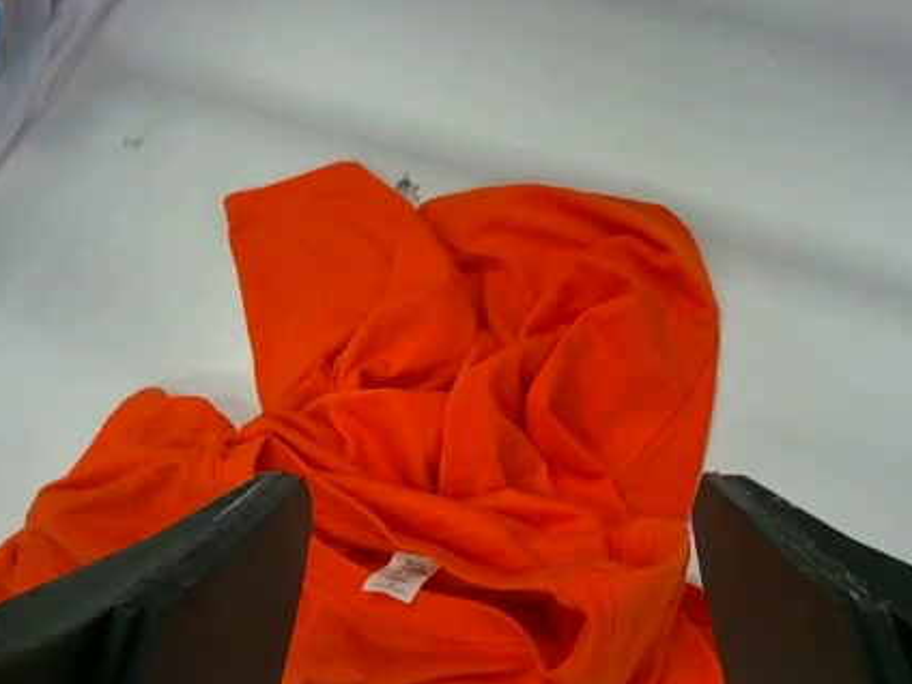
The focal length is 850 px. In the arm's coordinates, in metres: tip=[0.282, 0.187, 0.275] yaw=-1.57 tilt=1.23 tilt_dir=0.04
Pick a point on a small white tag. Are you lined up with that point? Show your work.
Small white tag: at (407, 571)
Going straight down, the gripper lands at: (565, 609)
Gap right in the image: about -0.076 m
Gap up in the image: about 0.025 m
Image right, in the arm's axes = (cos(yaw), sin(yaw)) = (cos(-1.57), sin(-1.57)) = (0.001, -1.000)
Image up, in the arm's axes = (-sin(yaw), cos(yaw)) = (1.000, 0.001)
Move = gap right * image right + gap up * image up = -0.076 * (0.001, -1.000) + 0.025 * (1.000, 0.001) = (0.025, 0.076) m
Target = tip + move = (0.282, 0.187) + (0.025, 0.076) = (0.307, 0.263) m
Distance to move = sqrt(0.025^2 + 0.076^2) = 0.080 m
Lined up (within 0.02 m)? 0.080 >= 0.02, so no
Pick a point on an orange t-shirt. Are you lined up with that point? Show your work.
Orange t-shirt: at (489, 360)
Going straight down, the gripper lands at: (565, 609)
Gap right in the image: about -0.035 m
Gap up in the image: about 0.121 m
Image right, in the arm's axes = (cos(yaw), sin(yaw)) = (cos(-1.57), sin(-1.57)) = (0.001, -1.000)
Image up, in the arm's axes = (-sin(yaw), cos(yaw)) = (1.000, 0.001)
Move = gap right * image right + gap up * image up = -0.035 * (0.001, -1.000) + 0.121 * (1.000, 0.001) = (0.121, 0.035) m
Target = tip + move = (0.282, 0.187) + (0.121, 0.035) = (0.403, 0.222) m
Distance to move = sqrt(0.121^2 + 0.035^2) = 0.126 m
Lined up (within 0.02 m)? 0.126 >= 0.02, so no
